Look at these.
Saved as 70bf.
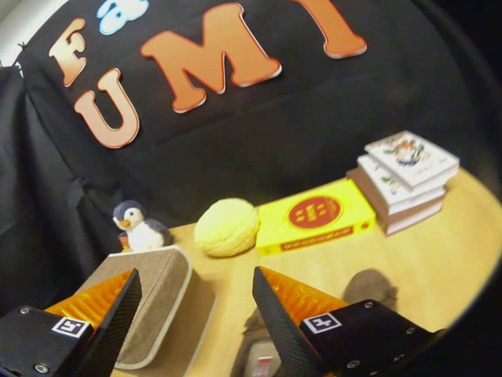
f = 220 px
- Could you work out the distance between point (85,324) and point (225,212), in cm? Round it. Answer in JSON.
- {"answer_cm": 46}
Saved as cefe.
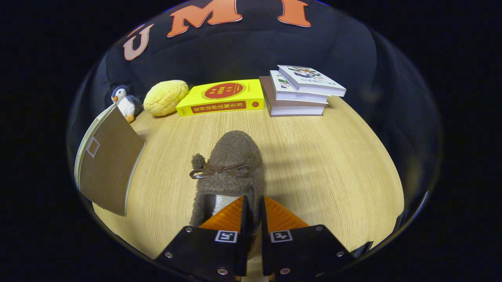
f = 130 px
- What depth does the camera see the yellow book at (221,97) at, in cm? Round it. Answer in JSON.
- {"answer_cm": 34}
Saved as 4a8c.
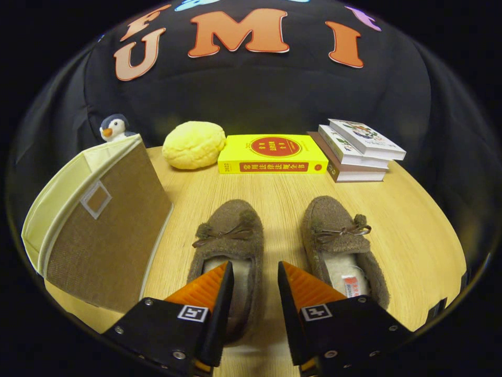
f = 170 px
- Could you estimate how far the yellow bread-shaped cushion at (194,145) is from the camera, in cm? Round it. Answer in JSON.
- {"answer_cm": 37}
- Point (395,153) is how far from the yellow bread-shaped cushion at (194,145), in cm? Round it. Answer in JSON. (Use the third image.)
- {"answer_cm": 52}
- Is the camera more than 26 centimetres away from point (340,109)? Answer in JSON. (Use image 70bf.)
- {"answer": true}
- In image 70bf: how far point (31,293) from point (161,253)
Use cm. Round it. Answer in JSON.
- {"answer_cm": 82}
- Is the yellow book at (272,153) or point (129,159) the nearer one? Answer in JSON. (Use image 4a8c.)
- {"answer": "point (129,159)"}
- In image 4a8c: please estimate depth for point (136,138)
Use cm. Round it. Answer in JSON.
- {"answer_cm": 20}
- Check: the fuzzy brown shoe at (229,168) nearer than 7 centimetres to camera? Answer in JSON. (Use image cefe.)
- {"answer": false}
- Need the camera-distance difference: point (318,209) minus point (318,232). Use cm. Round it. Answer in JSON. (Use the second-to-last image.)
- {"answer_cm": 11}
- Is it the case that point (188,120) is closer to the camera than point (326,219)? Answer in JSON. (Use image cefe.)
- {"answer": false}
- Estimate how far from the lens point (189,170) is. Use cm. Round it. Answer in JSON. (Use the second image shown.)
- {"answer_cm": 23}
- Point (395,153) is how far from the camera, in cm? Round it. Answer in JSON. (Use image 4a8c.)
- {"answer_cm": 33}
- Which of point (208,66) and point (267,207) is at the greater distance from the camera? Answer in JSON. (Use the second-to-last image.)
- {"answer": "point (208,66)"}
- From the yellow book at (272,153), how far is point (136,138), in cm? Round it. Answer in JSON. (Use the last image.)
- {"answer_cm": 31}
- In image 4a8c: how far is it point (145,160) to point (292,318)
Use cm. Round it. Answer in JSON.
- {"answer_cm": 28}
